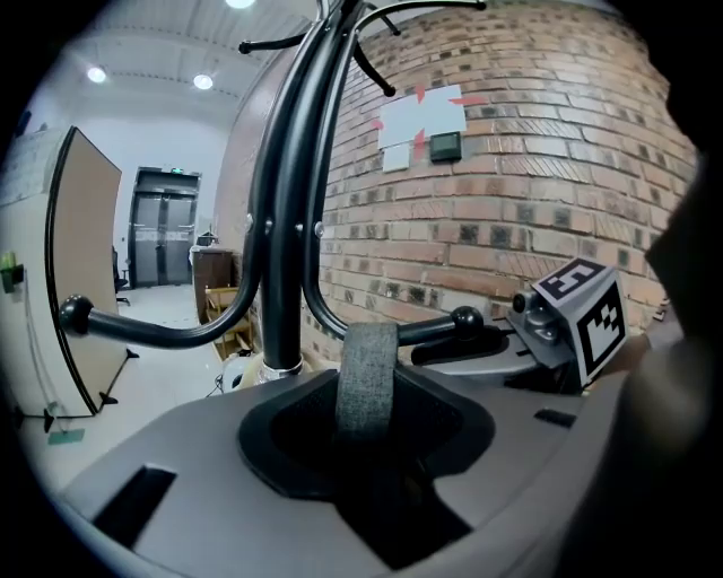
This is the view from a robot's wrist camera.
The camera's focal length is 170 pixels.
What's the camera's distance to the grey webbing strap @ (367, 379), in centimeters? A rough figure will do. 9 cm
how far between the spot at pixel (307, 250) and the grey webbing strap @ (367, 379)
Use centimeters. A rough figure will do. 9 cm
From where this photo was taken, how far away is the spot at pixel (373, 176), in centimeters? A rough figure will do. 51 cm
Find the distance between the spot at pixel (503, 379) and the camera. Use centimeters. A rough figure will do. 9 cm
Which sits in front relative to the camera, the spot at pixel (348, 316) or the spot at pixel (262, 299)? the spot at pixel (262, 299)
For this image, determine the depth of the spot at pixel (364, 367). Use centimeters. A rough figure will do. 9 cm
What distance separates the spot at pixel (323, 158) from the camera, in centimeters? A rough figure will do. 10 cm
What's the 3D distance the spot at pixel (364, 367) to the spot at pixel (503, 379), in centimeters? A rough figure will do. 10 cm
